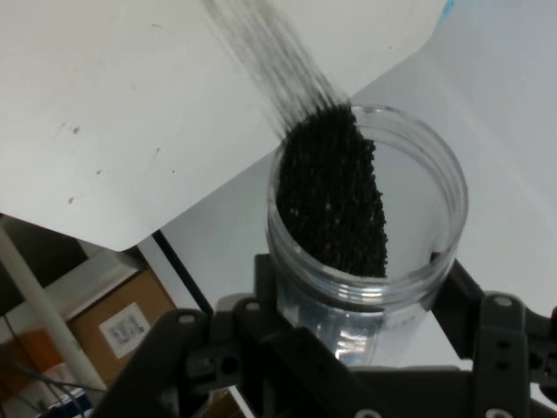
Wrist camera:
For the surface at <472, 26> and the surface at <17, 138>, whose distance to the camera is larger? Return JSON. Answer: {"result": "surface at <472, 26>"}
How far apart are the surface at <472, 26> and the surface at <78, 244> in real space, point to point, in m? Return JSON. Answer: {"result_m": 0.959}
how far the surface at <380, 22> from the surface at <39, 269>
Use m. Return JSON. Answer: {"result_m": 0.987}
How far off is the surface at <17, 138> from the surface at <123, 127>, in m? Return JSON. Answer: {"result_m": 0.104}
